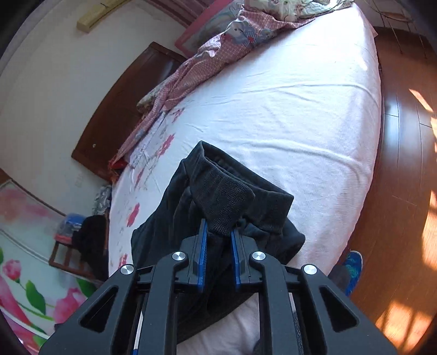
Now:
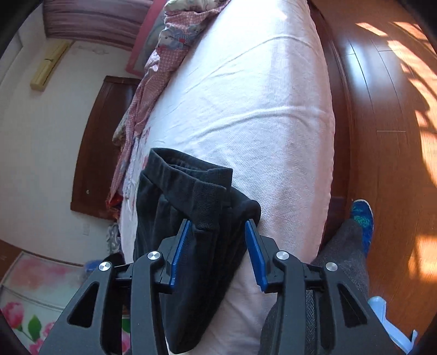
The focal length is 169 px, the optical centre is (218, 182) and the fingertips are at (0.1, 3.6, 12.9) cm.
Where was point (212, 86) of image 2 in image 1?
[280, 101]
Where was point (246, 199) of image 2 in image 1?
[295, 230]
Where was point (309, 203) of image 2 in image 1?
[336, 247]
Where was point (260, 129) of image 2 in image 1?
[324, 169]
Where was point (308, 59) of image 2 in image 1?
[374, 119]
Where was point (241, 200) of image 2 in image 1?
[292, 231]
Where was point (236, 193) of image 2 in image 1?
[287, 221]
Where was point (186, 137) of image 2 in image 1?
[236, 139]
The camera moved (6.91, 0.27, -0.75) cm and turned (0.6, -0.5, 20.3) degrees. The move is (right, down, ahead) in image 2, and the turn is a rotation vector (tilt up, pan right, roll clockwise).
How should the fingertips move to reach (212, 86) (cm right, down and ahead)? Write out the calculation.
Match in image 1: (280, 101)
Lens distortion: too large to triangulate
Depth by eye ~ 28.4 cm
Right of the camera ~ -1.2 cm
Down from the camera ~ -18.2 cm
Offset = (right, down, depth) - fingertips = (-1.2, -18.2, 28.4) - (0.1, 3.6, 12.9) = (-1.3, -21.8, 15.5) cm
Would closing now pinch that exact spot? no
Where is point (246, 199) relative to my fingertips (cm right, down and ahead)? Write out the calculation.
Match in image 1: (295, 230)
Lens distortion: too large to triangulate
Depth by eye ~ 16.6 cm
Right of the camera = (x - centre x) * depth / focal length = (246 - 218) * 16.6 / 169 = 2.8 cm
Down from the camera = (y - centre y) * depth / focal length = (199 - 182) * 16.6 / 169 = 1.7 cm
Offset = (right, down, depth) - fingertips = (2.8, 1.7, 16.6) - (0.1, 3.6, 12.9) = (2.7, -1.9, 3.7) cm
Would closing now pinch that exact spot? no
